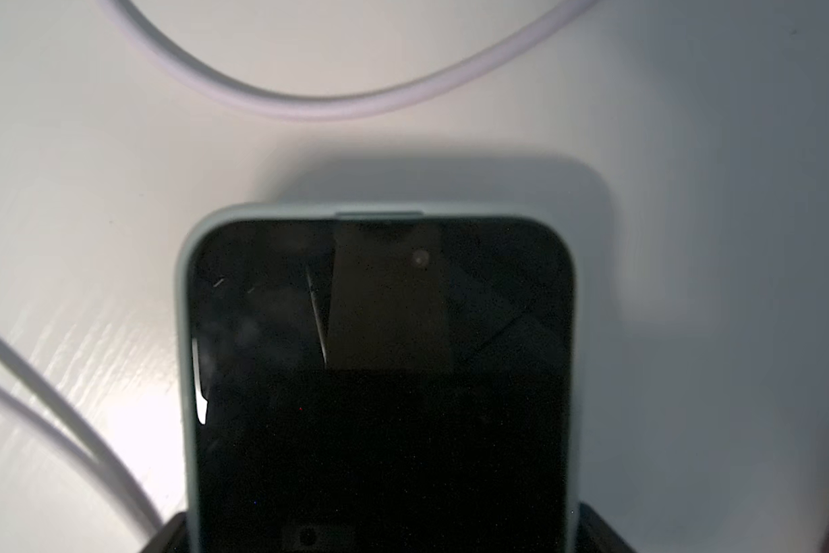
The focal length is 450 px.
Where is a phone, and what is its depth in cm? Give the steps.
Position in the image: (378, 330)
Edge pixels: (185, 430), (572, 430)
Apparent size = 572 − 185 = 387 px
Physical size ≈ 7.0 cm
Depth = focal length × physical size / apparent size = 450 × 7.0 / 387 = 8.1 cm
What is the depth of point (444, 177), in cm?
10.2
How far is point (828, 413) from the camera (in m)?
0.103
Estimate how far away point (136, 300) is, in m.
0.105
